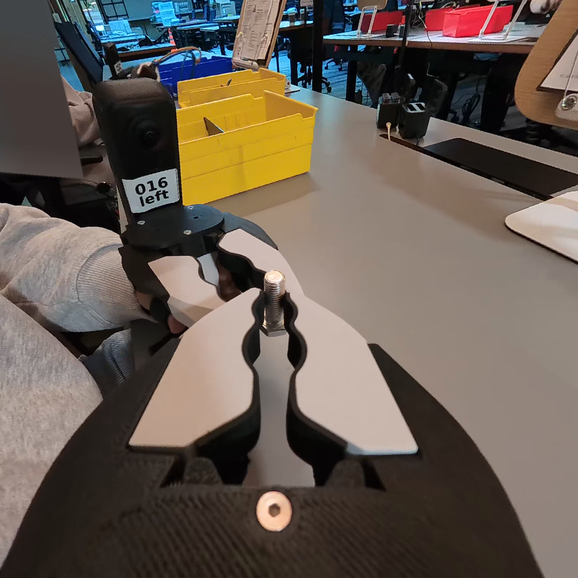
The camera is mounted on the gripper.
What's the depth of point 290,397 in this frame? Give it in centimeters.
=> roughly 7.5 centimeters
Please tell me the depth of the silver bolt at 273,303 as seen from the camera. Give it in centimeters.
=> roughly 13.6 centimeters
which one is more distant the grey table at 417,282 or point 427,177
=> point 427,177
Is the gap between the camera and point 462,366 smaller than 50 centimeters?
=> yes
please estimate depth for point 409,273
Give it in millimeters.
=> roughly 348 millimeters
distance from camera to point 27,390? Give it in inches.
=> roughly 8.2 inches
